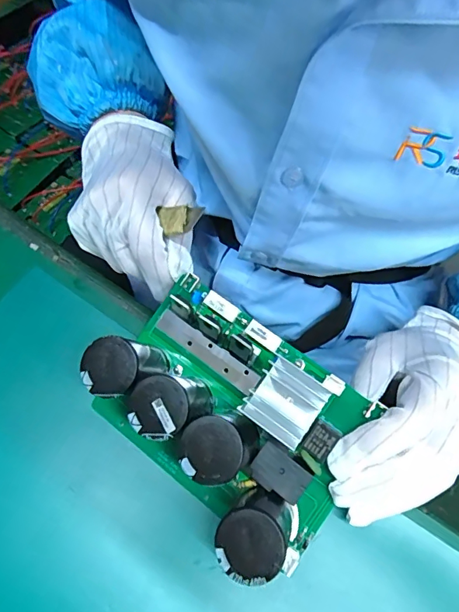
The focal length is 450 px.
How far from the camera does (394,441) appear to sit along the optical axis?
0.780 ft

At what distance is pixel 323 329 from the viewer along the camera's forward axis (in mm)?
390

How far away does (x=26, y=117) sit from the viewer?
0.876 meters

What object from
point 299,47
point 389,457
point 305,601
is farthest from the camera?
point 305,601

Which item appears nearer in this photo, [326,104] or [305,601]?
[326,104]

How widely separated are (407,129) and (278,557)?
211 millimetres

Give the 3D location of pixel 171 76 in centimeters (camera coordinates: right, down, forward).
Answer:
(-3.4, -13.4, 26.0)

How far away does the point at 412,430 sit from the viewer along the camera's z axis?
0.779ft

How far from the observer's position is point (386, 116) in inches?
8.20

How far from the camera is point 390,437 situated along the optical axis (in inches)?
9.38

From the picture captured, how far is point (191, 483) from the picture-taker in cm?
27.7

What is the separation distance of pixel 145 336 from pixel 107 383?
0.191 feet

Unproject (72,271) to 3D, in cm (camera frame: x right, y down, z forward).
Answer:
(-12.4, -2.7, 35.2)

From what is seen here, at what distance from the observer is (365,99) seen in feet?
0.665

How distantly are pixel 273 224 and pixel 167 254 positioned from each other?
0.238 feet

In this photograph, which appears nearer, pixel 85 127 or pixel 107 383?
pixel 107 383

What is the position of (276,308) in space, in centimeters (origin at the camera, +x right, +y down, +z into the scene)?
(4.1, 0.2, 38.6)

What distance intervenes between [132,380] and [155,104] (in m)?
0.233

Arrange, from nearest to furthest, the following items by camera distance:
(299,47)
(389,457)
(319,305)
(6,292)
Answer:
(299,47) < (389,457) < (6,292) < (319,305)

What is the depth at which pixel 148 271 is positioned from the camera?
11.67 inches

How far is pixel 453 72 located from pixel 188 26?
13.1cm

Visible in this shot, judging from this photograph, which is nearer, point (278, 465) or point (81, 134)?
point (278, 465)

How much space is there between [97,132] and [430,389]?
0.967 feet
